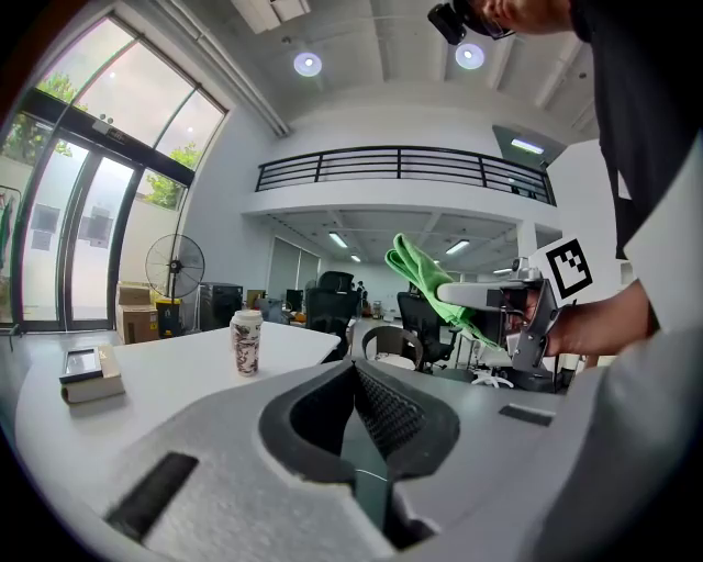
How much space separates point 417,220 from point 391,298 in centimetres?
350.7

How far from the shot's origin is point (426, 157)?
2.424m

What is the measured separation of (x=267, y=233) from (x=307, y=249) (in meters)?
2.070

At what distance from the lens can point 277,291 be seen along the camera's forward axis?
473.2 cm

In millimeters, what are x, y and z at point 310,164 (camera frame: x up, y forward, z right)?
(2479, 3063, -888)

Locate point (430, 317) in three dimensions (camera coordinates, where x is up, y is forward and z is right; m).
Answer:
(-0.351, 1.430, 0.721)

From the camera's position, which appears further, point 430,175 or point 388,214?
point 388,214

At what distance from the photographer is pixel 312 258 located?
21.765 ft

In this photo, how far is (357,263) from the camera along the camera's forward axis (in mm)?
6835

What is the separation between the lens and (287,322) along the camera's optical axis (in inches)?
57.24

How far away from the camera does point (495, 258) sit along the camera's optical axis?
4.426 meters

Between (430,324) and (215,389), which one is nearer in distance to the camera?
(215,389)

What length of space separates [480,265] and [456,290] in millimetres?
7042

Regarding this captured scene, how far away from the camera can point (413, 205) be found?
2347 millimetres

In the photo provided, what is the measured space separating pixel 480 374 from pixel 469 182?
9.965ft

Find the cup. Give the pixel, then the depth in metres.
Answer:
(247, 340), 0.412 metres

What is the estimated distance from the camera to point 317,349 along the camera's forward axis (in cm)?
73.3

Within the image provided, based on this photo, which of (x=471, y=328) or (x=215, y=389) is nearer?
(x=471, y=328)
